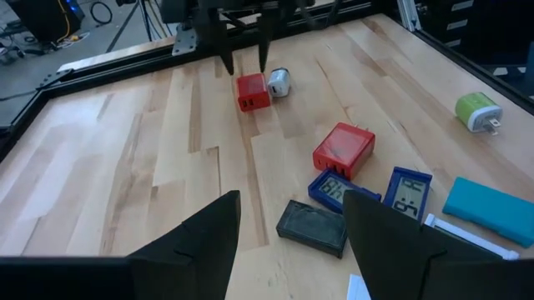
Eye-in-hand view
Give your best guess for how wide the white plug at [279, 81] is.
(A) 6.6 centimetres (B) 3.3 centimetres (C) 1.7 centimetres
B
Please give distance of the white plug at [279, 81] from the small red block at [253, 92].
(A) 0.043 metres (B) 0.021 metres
A
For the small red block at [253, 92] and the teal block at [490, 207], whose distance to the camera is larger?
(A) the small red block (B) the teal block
A
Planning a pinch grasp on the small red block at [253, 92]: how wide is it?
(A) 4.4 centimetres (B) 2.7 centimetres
A
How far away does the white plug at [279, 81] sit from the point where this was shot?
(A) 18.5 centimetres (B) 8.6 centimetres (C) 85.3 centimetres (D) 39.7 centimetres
D
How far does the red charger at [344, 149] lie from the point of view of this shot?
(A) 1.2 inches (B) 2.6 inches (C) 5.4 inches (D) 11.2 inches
D
